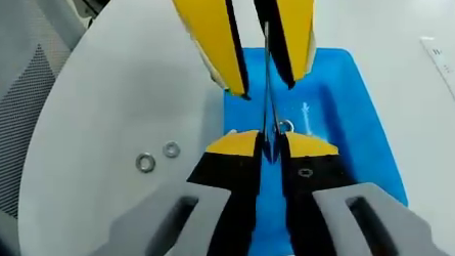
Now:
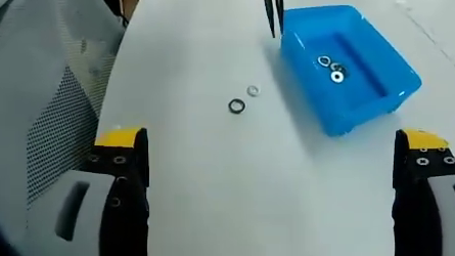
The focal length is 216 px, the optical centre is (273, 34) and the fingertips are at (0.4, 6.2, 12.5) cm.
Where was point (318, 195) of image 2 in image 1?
out of view
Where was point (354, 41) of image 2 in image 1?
[339, 101]
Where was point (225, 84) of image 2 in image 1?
[148, 134]
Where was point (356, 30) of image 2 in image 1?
[344, 85]
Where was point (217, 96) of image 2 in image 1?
[133, 147]
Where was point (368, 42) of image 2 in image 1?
[354, 107]
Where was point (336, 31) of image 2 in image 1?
[322, 81]
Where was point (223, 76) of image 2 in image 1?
[152, 122]
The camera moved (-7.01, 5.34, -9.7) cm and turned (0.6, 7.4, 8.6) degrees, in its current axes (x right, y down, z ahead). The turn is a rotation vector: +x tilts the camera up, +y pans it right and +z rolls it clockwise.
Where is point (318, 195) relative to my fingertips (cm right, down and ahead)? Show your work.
In image 1: out of view, so can't triangulate
Depth by eye ~ 15.2 cm
Right of the camera ~ 4.1 cm
Down from the camera ~ 14.4 cm
From the fingertips = (right, down, depth) - fingertips = (4.1, 14.4, 15.2) - (0.4, 6.2, 12.5) = (3.7, 8.2, 2.7) cm
Is that point where the fingertips would close? no
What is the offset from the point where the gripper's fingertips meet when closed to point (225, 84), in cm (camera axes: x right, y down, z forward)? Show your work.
In image 1: (148, 134)
Lens distortion: too large to triangulate
Depth by eye ~ 24.4 cm
Right of the camera ~ -5.6 cm
Down from the camera ~ 5.8 cm
From the fingertips = (right, down, depth) - fingertips = (-5.6, 5.8, 24.4) - (0.4, 6.2, 12.5) = (-6.0, -0.4, 11.9) cm
Is that point where the fingertips would close? no
